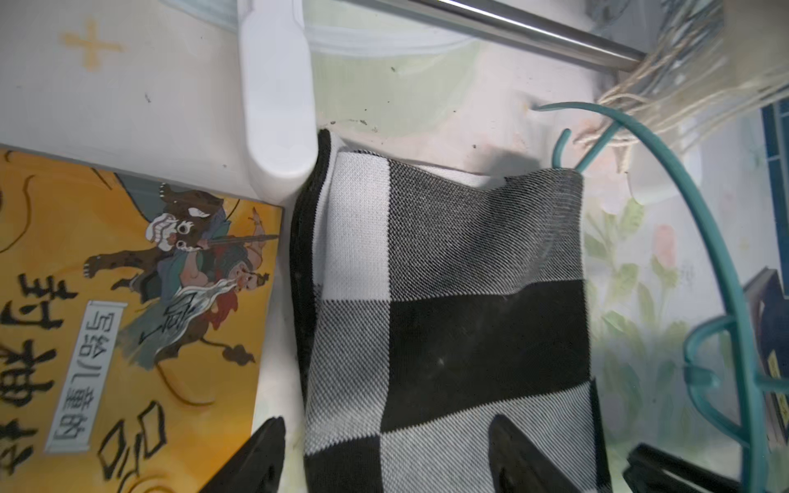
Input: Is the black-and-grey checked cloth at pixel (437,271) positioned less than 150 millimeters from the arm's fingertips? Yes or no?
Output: yes
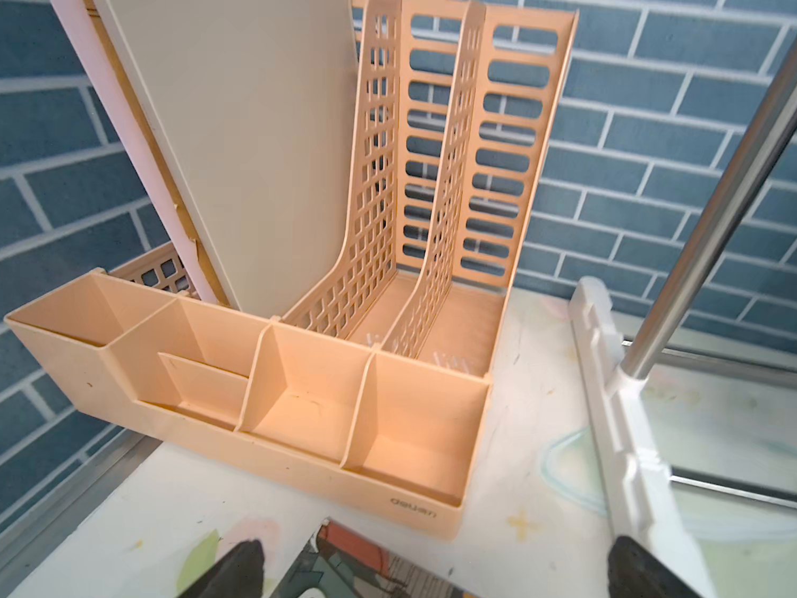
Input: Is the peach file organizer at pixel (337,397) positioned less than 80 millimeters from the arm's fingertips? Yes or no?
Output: no
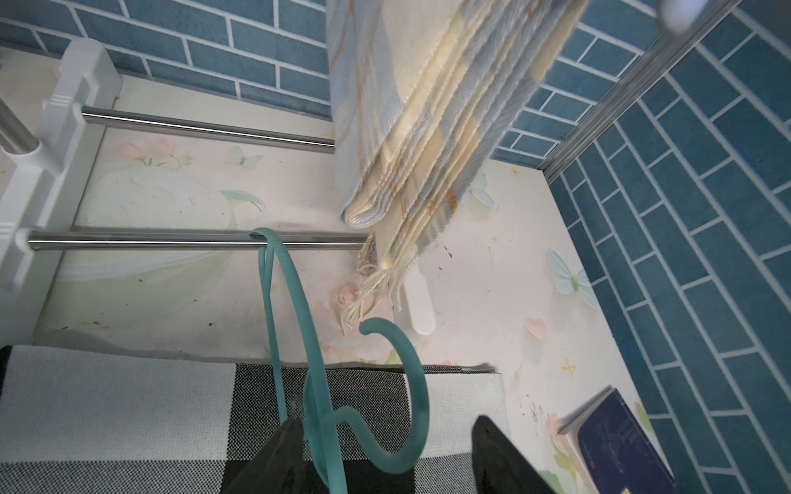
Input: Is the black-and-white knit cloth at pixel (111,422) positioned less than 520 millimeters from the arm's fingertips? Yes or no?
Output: yes
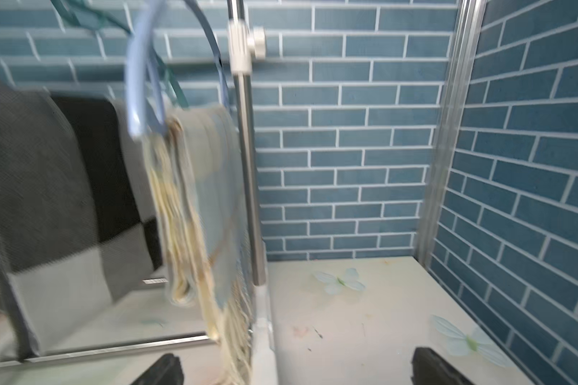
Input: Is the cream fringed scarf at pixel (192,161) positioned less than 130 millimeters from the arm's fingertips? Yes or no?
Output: no
